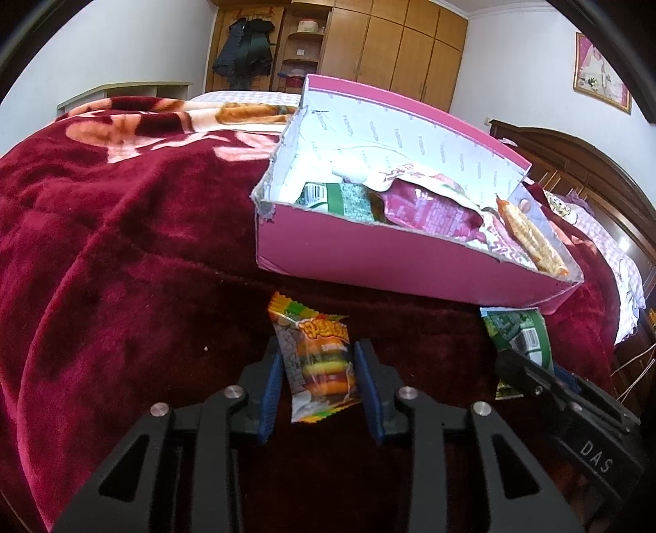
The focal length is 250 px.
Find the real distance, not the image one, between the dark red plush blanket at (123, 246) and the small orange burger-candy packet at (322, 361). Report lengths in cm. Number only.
12.4

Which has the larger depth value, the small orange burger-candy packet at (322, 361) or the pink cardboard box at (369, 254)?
pink cardboard box

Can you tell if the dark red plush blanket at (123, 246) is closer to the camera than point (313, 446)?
no

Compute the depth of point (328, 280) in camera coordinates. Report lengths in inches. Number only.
5.5

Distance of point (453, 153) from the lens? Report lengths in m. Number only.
0.220

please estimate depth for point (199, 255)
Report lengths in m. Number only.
0.128

